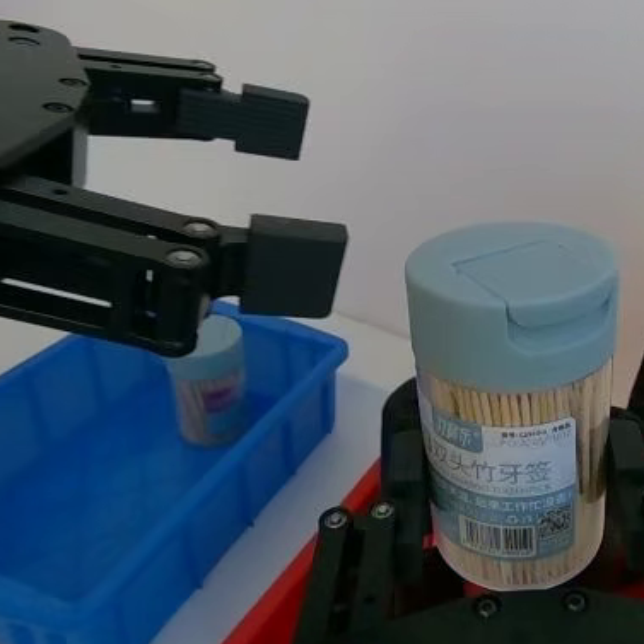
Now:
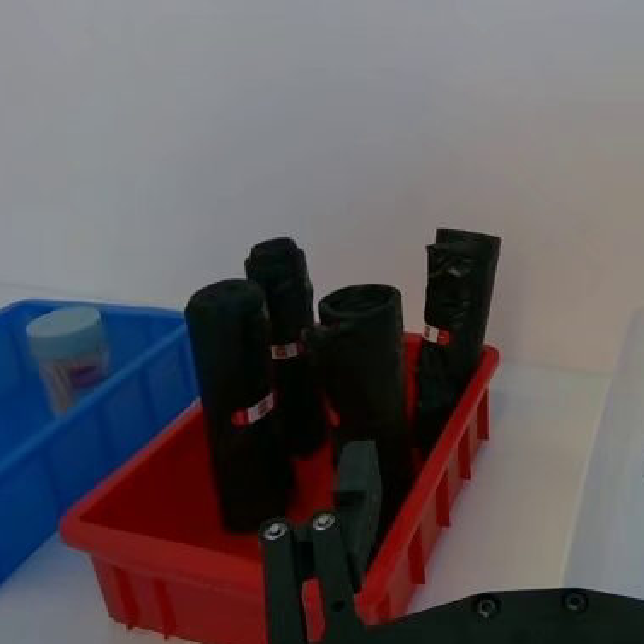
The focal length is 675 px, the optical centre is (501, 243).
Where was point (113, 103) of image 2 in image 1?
[265, 70]
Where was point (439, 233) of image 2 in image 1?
out of view
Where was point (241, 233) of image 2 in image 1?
[389, 234]
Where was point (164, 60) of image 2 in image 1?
[332, 31]
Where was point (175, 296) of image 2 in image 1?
hidden
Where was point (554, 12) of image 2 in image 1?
out of view
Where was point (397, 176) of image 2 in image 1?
[590, 208]
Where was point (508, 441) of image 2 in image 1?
out of view
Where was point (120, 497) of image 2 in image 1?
[275, 625]
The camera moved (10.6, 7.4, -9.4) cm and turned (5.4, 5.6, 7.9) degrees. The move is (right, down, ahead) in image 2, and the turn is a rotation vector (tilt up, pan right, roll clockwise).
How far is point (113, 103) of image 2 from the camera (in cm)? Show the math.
Same point in image 1: (265, 70)
Lens distortion: small
Corrected for the turn = (265, 70) rotated by (-5.4, -5.6, -7.9) degrees = (175, 170)
Disparity in y = 170 - 103 = 67 px
Pixels from centre = 170 - 243 = -73 px
Depth = (focal length * move down - pixels from centre * move ahead) / disparity = (675 * 7.4 - (-73) * (-9.4)) / 67 = (4995 - 686.2) / 67 = 4308.8 / 67 = 64.3 cm
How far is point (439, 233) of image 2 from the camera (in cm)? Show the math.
Same point in image 1: out of view, so can't triangulate
Estimated depth: about 48.1 cm
